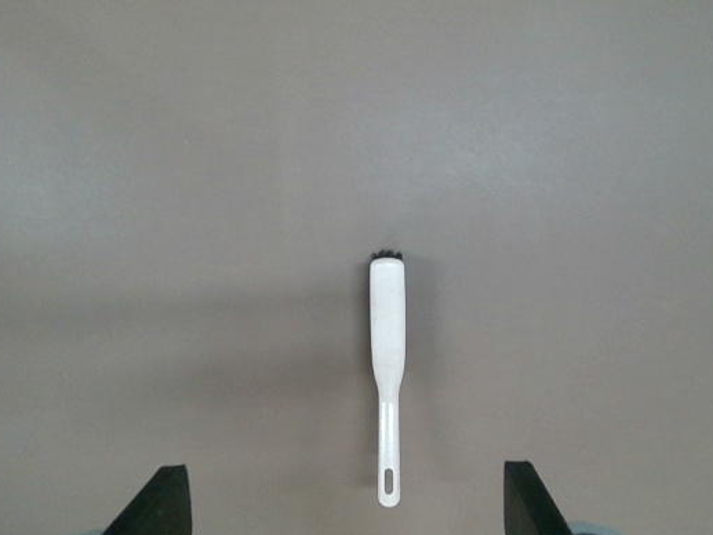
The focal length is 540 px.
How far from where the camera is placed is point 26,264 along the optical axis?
0.668 m

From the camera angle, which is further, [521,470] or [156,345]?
[156,345]

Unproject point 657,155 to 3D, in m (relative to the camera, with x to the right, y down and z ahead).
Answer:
(0.348, -0.130, 0.600)

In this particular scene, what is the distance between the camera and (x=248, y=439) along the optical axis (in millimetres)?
675

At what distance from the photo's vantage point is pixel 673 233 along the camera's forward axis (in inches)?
23.96

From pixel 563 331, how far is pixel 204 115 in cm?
49.6

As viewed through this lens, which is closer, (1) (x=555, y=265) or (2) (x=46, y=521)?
(1) (x=555, y=265)

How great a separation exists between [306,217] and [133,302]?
9.43 inches

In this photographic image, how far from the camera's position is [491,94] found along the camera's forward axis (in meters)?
0.605

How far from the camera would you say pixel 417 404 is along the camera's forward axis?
2.150 ft

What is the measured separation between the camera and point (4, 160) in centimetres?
65.4

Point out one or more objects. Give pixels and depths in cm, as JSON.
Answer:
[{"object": "brush", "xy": [386, 317], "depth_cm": 60.0}]

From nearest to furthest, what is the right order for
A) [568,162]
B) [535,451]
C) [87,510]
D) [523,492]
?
[523,492] → [568,162] → [535,451] → [87,510]

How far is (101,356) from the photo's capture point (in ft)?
2.216

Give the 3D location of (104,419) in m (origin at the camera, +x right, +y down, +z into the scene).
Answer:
(-0.319, 0.194, 0.685)

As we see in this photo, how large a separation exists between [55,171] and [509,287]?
558 millimetres

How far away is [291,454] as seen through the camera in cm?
67.4

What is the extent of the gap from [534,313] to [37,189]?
0.614 meters
